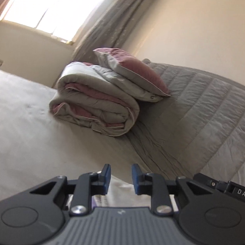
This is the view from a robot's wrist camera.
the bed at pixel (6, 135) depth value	0.37 m
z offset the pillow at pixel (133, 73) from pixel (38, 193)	0.68 m
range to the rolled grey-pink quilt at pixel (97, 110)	0.79 m
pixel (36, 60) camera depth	1.73 m
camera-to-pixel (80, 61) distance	1.91 m
